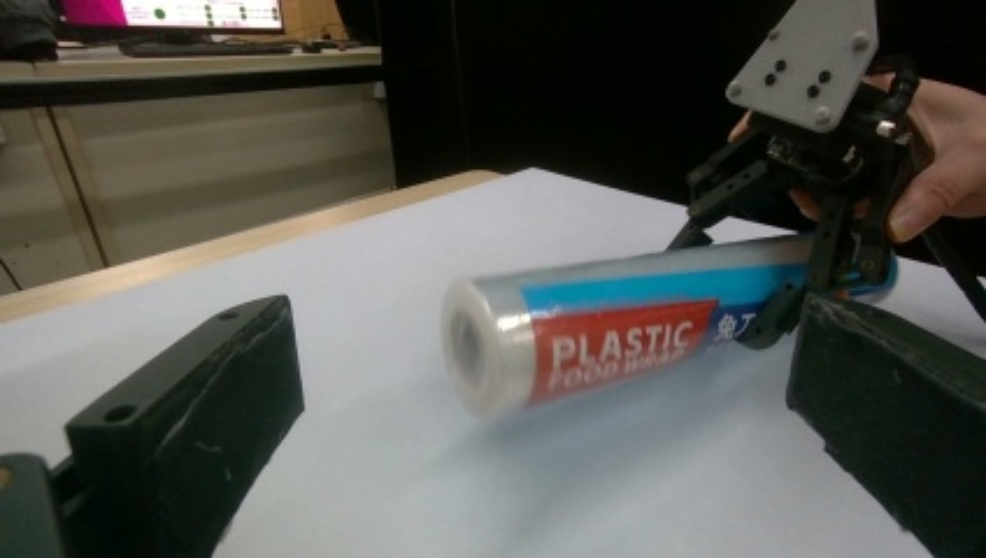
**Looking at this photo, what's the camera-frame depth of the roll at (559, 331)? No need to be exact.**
It's roughly 8 inches from the lens.

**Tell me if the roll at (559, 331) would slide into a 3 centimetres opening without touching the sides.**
No

